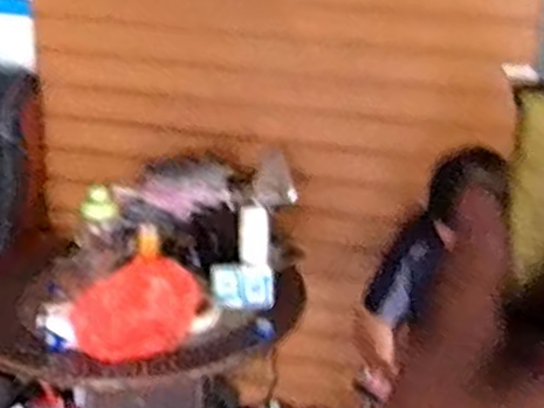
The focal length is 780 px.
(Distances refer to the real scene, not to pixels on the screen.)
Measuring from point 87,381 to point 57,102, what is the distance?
1.083 metres

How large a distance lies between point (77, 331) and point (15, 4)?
1.245 meters

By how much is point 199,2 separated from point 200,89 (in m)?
0.269

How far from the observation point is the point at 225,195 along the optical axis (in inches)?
92.80

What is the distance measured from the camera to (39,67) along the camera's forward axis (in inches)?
99.83

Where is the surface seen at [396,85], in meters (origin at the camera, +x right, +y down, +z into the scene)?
(0.354, -0.337, 2.192)

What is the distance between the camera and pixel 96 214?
190.5 centimetres

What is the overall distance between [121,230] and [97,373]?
0.593 m

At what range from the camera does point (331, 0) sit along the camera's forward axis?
2210mm

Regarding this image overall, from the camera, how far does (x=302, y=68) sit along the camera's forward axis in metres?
2.326

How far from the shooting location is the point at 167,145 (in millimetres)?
2537

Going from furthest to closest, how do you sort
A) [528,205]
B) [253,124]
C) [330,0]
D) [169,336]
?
[253,124] → [330,0] → [169,336] → [528,205]

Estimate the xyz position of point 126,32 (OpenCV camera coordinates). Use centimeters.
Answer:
(-44.6, -53.6, 246.2)

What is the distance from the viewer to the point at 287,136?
2417 millimetres

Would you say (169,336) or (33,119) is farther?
(33,119)

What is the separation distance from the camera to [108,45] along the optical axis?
8.150 feet

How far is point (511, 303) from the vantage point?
0.855ft

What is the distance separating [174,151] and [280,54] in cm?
46.9

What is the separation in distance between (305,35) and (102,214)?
2.645 ft

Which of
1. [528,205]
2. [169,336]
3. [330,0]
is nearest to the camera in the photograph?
[528,205]

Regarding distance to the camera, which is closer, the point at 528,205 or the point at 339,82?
the point at 528,205

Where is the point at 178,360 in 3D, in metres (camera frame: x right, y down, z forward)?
(-0.208, 0.354, 1.839)

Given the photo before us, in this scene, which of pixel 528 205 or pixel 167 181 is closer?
pixel 528 205
